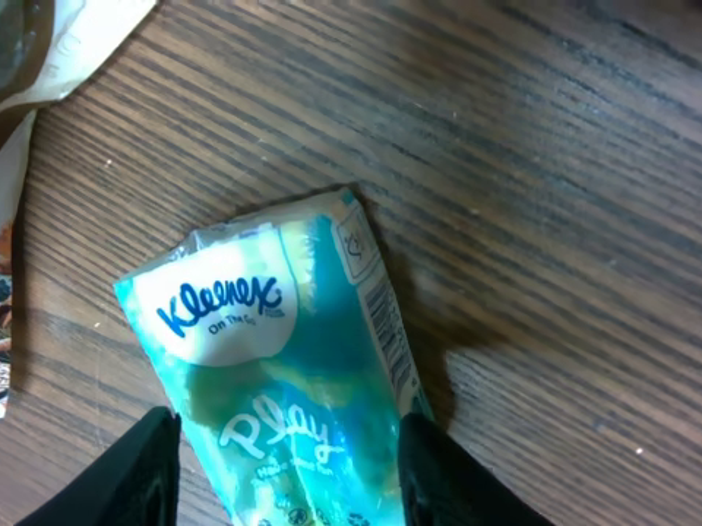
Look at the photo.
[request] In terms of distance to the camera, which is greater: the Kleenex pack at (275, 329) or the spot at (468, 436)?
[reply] the spot at (468, 436)
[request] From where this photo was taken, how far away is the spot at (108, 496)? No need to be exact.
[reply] 59 mm
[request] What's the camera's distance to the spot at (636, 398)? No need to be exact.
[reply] 108 mm
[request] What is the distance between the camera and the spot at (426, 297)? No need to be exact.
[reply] 110 mm
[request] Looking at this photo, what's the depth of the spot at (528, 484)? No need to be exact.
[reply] 122 mm
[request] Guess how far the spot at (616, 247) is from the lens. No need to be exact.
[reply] 98 mm
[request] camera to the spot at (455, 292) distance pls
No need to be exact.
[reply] 109 mm
